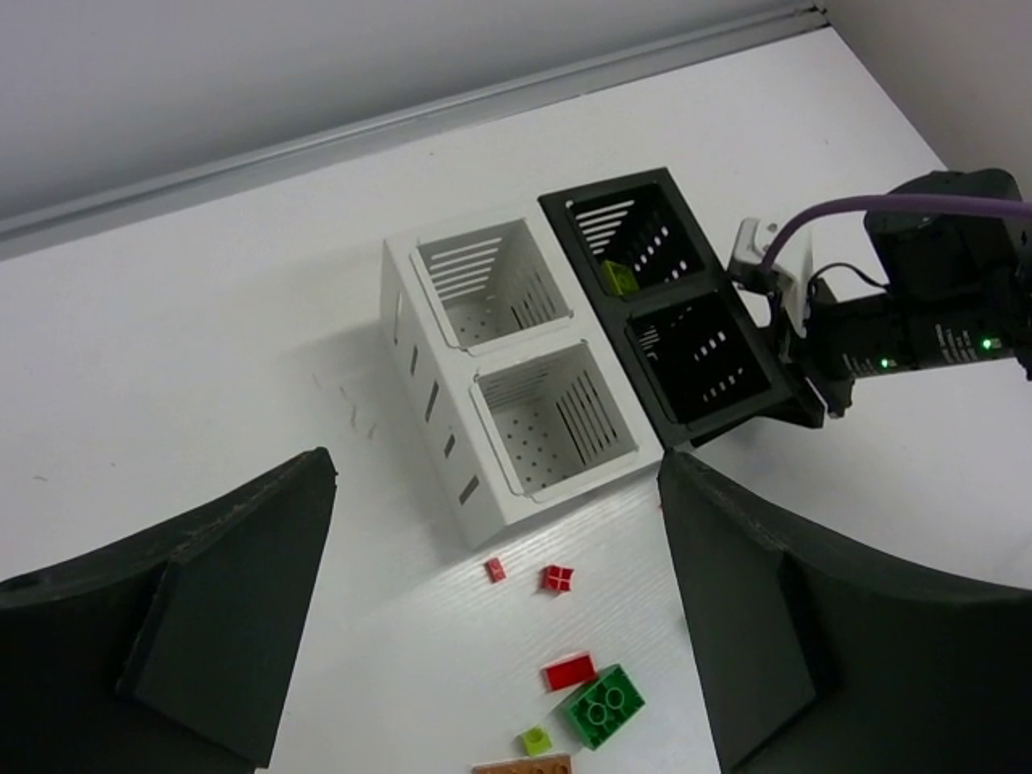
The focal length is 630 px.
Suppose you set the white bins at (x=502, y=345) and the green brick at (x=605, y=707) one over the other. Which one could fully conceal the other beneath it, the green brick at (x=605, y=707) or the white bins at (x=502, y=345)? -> the white bins
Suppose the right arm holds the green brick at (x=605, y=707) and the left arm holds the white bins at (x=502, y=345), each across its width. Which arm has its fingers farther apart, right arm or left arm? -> left arm
